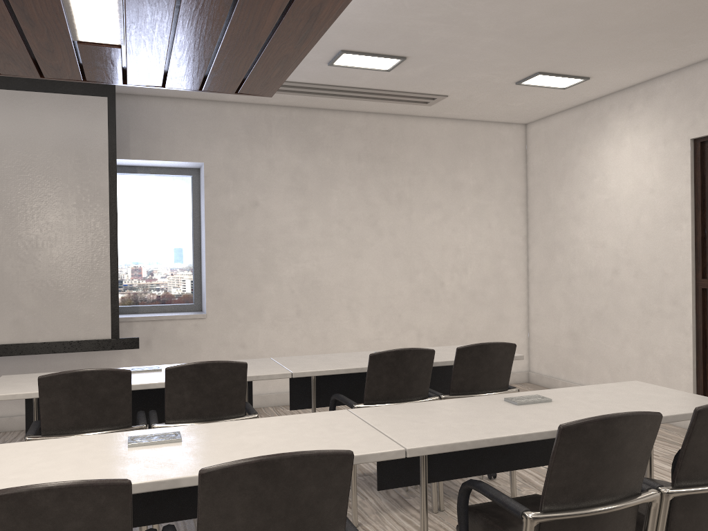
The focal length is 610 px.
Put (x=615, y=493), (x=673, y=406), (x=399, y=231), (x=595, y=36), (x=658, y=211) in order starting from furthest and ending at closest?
1. (x=399, y=231)
2. (x=658, y=211)
3. (x=595, y=36)
4. (x=673, y=406)
5. (x=615, y=493)

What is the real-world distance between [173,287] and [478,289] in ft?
10.6

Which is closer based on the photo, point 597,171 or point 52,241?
point 52,241

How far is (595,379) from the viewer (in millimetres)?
5978

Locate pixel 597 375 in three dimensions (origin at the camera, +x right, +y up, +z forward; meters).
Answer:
(2.36, -1.06, 5.95)

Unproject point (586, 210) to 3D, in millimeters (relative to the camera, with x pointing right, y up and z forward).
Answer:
(2299, 546, 6059)

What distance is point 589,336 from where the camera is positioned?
6.05m

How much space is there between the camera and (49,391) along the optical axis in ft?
8.65

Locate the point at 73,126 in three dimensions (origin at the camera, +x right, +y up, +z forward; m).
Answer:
(-2.19, 1.09, 4.79)

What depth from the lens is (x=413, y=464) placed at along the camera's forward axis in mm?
2589

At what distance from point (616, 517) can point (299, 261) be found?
4462 mm

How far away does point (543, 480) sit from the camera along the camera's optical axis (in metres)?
3.85

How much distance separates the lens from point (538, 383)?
6777 millimetres

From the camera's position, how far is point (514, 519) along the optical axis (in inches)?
82.2

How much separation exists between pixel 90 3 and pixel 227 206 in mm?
3320

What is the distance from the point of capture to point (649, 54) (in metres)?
4.65

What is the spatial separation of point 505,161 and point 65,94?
176 inches

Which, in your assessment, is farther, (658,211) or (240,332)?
(240,332)

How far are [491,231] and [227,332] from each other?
3068 mm

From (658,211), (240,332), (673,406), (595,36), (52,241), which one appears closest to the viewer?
(673,406)

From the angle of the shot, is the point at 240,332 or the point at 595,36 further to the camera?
the point at 240,332

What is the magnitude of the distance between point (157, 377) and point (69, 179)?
7.46 feet

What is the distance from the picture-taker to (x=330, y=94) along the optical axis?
563 centimetres
